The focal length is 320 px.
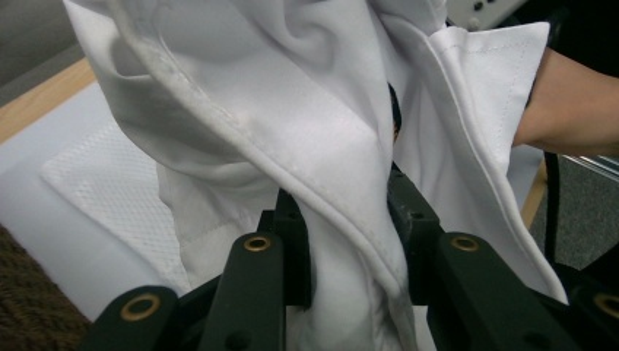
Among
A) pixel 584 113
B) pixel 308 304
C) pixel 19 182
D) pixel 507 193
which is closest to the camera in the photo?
pixel 308 304

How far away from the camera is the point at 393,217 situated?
0.085 meters

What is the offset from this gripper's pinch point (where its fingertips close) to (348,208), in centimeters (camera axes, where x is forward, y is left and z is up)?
(-3.6, 0.0, -0.1)

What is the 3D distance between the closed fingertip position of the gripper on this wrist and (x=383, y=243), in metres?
0.038

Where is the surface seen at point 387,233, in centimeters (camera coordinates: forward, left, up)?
(8.0, -2.0, -1.4)

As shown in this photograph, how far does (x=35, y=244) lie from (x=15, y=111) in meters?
0.207

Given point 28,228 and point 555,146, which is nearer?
point 555,146

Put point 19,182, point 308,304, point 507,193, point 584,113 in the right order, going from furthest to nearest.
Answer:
point 19,182 → point 584,113 → point 507,193 → point 308,304

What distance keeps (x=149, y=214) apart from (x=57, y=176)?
0.112 meters

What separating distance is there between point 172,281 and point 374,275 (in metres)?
0.245

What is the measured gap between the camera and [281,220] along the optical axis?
0.080 meters

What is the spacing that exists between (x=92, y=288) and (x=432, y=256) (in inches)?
11.77

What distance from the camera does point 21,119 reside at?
37.9cm

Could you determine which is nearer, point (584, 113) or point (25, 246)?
point (584, 113)

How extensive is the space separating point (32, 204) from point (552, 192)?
51.9 cm

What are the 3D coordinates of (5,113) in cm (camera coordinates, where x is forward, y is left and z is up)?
(39.0, 37.8, 7.7)

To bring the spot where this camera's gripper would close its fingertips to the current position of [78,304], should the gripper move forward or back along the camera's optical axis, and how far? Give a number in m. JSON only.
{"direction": "forward", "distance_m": 0.148}

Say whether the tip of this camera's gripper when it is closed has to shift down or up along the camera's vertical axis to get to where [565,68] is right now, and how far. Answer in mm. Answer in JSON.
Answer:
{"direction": "up", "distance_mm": 76}

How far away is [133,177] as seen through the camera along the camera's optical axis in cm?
32.3

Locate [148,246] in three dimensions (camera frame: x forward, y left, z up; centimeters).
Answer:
(28.7, 14.7, -6.4)

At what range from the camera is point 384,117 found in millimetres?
89

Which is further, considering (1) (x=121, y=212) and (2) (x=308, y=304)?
(1) (x=121, y=212)

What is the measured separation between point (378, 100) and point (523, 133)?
0.162m

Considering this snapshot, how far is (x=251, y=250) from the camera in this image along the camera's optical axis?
0.231 feet

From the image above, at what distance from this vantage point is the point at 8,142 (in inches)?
13.70

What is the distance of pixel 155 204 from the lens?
1.011 feet

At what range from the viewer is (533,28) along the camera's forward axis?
140 millimetres
